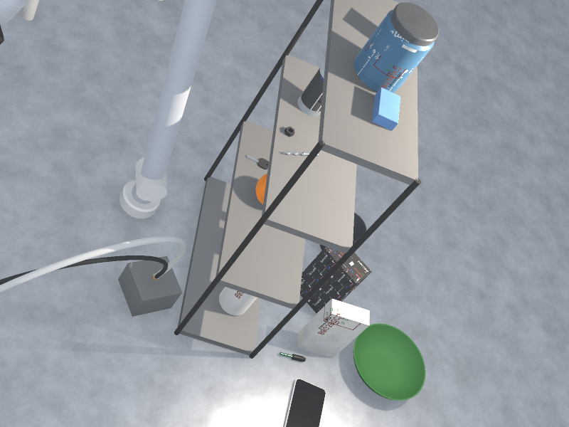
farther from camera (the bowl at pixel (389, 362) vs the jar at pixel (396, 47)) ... the bowl
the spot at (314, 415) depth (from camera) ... 1.80 m
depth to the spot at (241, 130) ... 1.86 m
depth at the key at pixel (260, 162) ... 1.82 m
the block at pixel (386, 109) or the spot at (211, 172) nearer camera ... the block at pixel (386, 109)
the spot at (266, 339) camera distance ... 1.76 m
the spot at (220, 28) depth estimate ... 2.35 m
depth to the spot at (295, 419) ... 1.78 m
